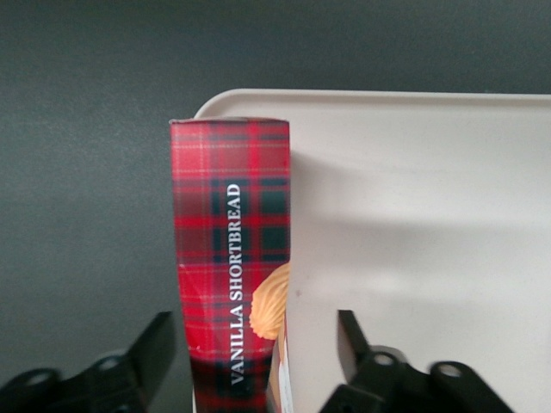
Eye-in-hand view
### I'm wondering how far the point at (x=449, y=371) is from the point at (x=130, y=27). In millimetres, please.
240 mm

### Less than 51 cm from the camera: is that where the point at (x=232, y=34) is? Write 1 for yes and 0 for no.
1

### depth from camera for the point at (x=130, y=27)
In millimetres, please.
206 mm

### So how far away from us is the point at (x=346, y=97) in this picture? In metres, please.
0.213 m

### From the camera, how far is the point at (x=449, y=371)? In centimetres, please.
9.7 cm

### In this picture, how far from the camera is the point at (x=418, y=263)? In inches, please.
8.9 in

